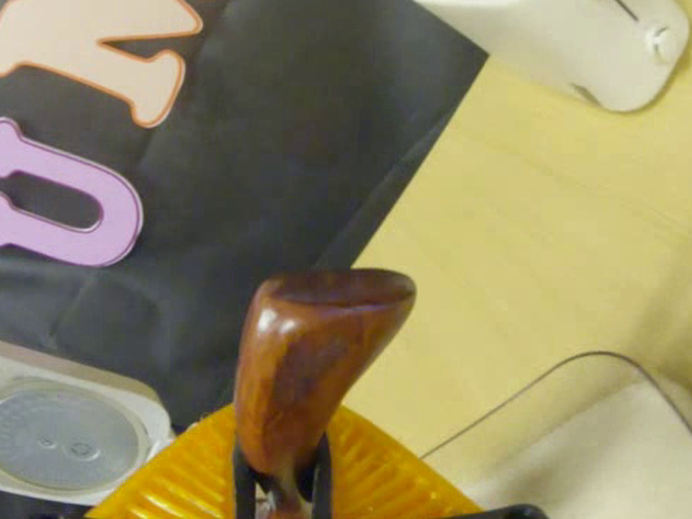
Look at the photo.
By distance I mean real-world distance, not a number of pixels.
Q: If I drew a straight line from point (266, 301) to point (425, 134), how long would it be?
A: Around 64.1 cm, point to point.
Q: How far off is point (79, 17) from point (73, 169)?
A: 26.7 cm
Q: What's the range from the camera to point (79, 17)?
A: I'd estimate 46.0 cm.
